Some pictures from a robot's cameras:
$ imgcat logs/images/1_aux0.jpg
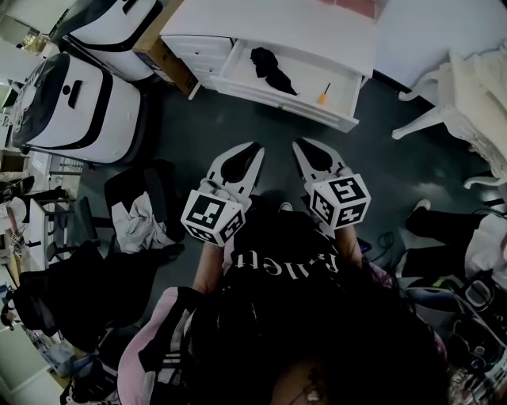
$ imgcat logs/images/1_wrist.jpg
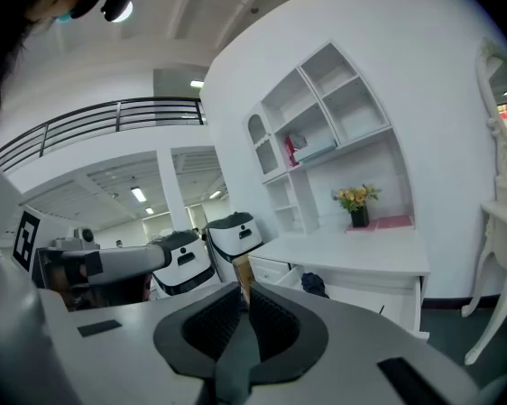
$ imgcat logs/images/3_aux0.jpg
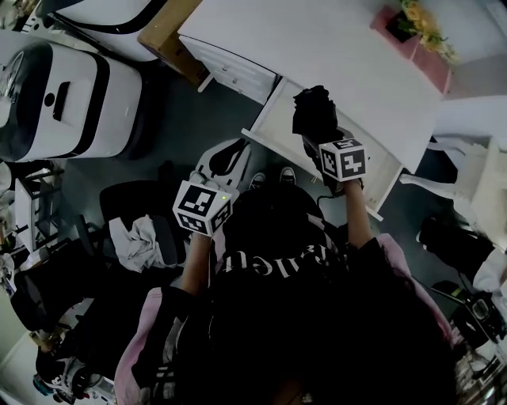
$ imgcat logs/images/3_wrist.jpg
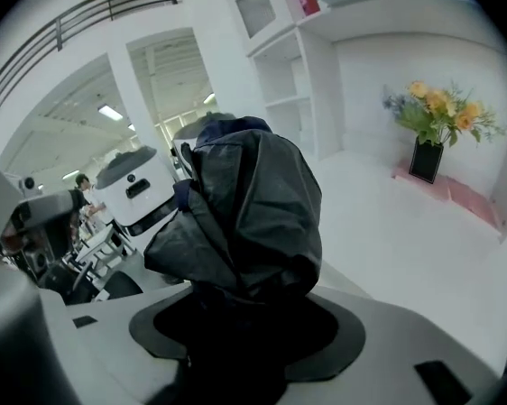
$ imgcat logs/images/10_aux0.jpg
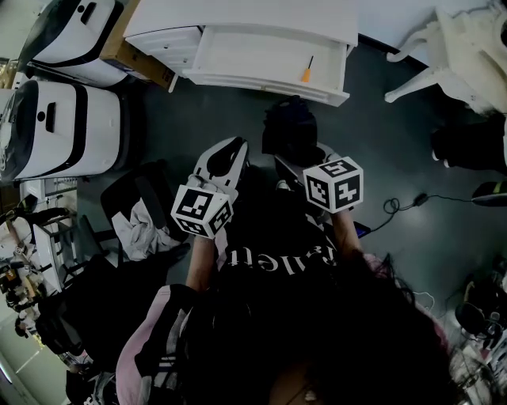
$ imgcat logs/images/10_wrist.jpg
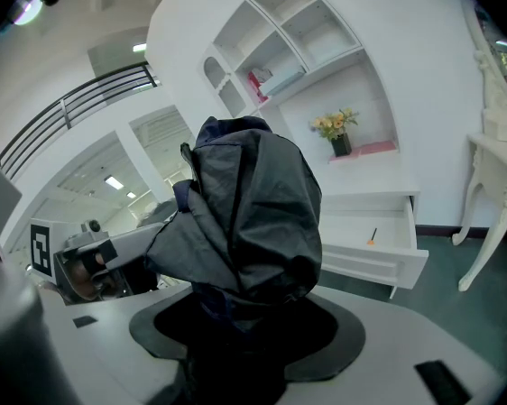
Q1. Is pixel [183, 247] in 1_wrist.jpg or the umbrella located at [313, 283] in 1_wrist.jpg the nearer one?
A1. umbrella located at [313, 283] in 1_wrist.jpg

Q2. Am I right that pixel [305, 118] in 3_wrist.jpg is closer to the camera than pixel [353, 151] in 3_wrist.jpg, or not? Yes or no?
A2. No

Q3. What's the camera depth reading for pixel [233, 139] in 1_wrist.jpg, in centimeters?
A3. 182

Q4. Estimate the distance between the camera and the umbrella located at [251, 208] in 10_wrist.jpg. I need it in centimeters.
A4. 7

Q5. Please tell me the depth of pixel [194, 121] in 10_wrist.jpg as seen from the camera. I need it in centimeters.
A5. 171

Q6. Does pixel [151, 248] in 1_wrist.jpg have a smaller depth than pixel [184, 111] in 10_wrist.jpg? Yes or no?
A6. Yes

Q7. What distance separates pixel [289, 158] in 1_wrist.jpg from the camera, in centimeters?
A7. 104

